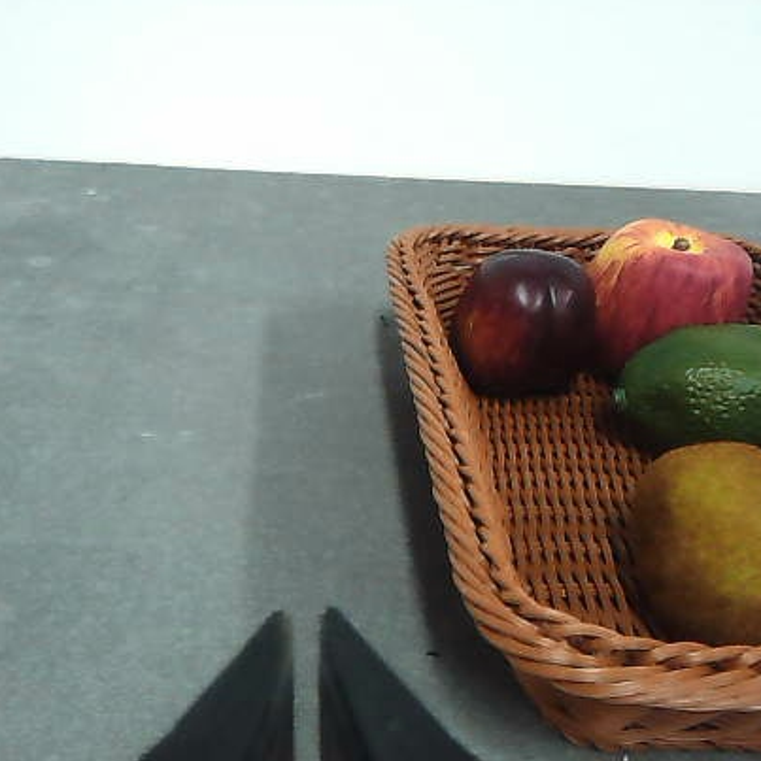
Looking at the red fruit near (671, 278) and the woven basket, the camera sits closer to the woven basket.
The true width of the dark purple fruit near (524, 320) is six centimetres.
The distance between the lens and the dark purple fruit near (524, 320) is thirty-seven centimetres.
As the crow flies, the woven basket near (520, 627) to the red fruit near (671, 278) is twenty-two centimetres.
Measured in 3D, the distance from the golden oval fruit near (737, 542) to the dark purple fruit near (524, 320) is fourteen centimetres.
